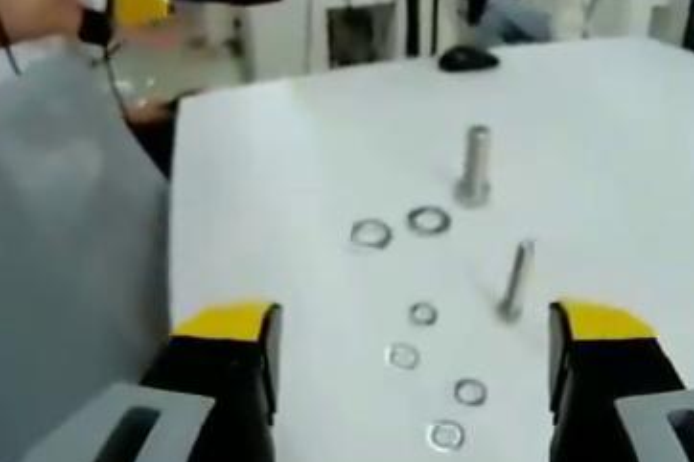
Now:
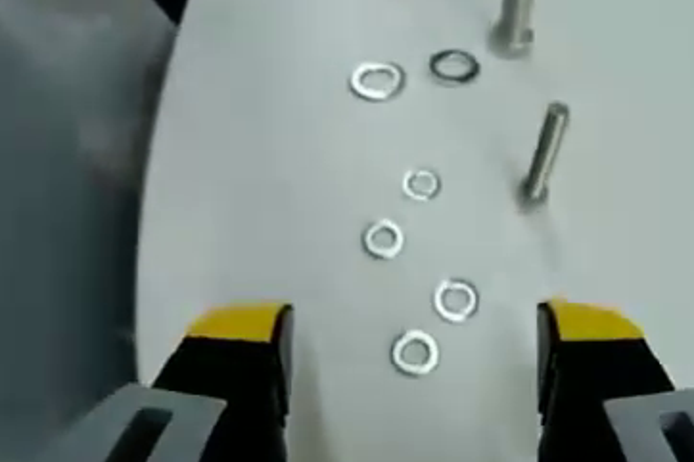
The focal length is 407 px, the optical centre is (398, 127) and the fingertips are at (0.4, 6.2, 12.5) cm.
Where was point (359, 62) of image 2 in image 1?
[350, 221]
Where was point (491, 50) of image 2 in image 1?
[458, 203]
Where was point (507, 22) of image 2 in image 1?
[469, 178]
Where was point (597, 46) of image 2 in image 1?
[545, 187]
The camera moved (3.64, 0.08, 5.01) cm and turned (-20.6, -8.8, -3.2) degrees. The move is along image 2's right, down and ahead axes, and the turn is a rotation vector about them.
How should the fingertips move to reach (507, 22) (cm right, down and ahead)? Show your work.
Same point in image 1: (469, 178)
Lens distortion: too large to triangulate
Depth ~ 26.1 cm
Right of the camera ~ 7.3 cm
Down from the camera ~ -7.1 cm
From the fingertips = (right, down, depth) - fingertips = (7.3, -7.1, 26.1) - (0.4, 6.2, 12.5) = (6.9, -13.3, 13.6) cm
Between the fingers? no
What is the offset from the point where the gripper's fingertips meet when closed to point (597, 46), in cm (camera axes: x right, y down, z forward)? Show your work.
Same point in image 1: (545, 187)
Lens distortion: too large to triangulate
Depth ~ 27.7 cm
Right of the camera ~ 15.0 cm
Down from the camera ~ -6.1 cm
From the fingertips = (right, down, depth) - fingertips = (15.0, -6.1, 27.7) - (0.4, 6.2, 12.5) = (14.6, -12.3, 15.2) cm
Between the fingers? no
